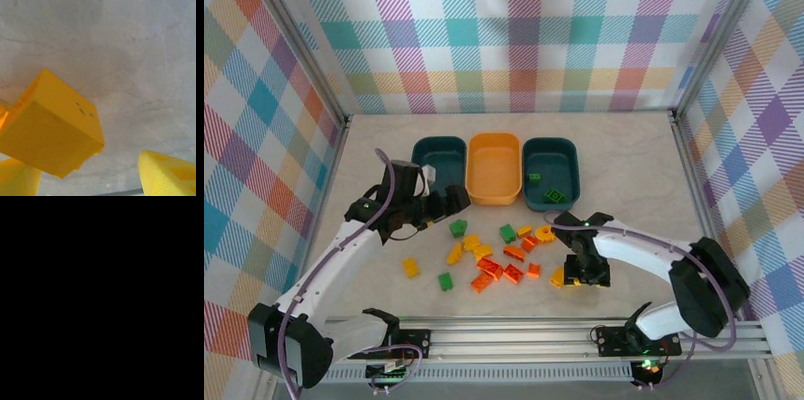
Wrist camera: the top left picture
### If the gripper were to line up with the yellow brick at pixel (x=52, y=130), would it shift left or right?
Left.

